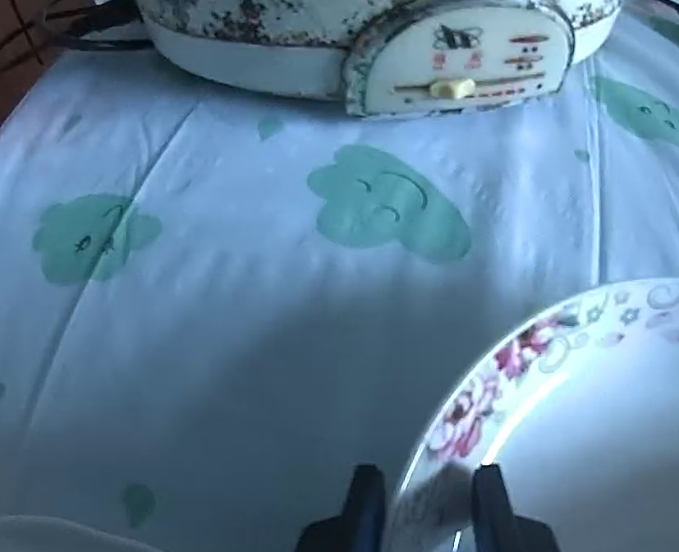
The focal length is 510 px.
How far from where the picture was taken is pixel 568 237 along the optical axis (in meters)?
0.170

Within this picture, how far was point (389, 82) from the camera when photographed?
0.593 ft

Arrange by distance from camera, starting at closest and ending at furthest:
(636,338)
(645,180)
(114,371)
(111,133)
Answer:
1. (636,338)
2. (114,371)
3. (645,180)
4. (111,133)

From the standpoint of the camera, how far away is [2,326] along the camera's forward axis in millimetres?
172

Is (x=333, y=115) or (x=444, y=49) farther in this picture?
(x=333, y=115)

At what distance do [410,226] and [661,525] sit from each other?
130mm

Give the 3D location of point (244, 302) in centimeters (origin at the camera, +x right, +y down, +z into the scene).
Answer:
(-3.2, 0.8, 16.5)

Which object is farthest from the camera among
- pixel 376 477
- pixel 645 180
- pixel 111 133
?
pixel 111 133

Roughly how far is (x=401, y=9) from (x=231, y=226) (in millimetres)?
97

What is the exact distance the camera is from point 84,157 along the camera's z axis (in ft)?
0.708

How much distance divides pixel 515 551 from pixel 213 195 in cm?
16.2

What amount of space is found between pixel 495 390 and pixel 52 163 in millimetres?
226

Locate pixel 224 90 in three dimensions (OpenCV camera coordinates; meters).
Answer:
(-0.058, -0.090, 0.229)

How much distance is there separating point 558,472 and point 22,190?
0.257 m

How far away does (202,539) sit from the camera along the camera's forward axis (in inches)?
4.96

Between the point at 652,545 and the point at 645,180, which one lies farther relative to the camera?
the point at 645,180

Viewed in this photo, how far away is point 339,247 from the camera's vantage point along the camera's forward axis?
17.4 cm

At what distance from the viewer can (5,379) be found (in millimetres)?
159

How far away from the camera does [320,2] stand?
0.525ft

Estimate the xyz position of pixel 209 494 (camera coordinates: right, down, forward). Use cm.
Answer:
(-4.0, 6.1, 13.3)

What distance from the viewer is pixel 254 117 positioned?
21.5 cm

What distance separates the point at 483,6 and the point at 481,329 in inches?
4.48

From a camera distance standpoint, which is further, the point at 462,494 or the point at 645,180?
the point at 645,180
